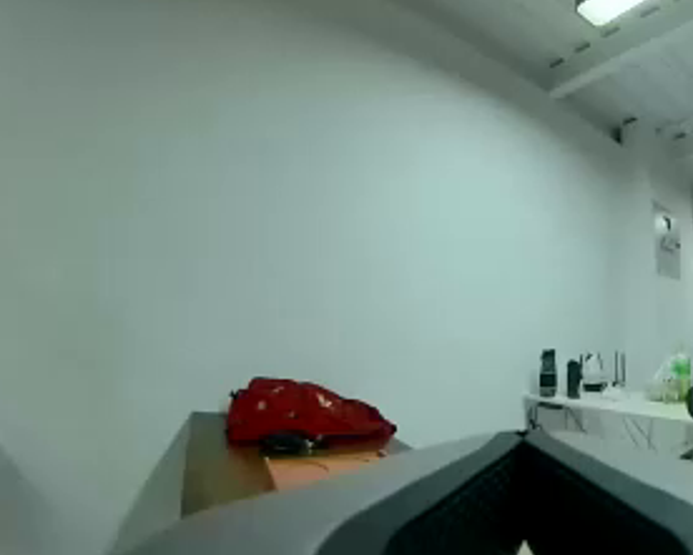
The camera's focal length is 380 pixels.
- 3D dist the box at (317, 468) to the spot at (320, 375): 0.76 metres
- range to the box at (317, 468): 0.72 metres
- the spot at (541, 192) camera range: 1.93 metres
- the spot at (159, 305) camera depth: 1.34 metres
- the spot at (515, 382) camera range: 1.76 metres
- measured depth of the spot at (325, 405): 1.18 metres
- the spot at (247, 202) camera range: 1.45 metres
- camera depth of the spot at (503, 377): 1.74 metres
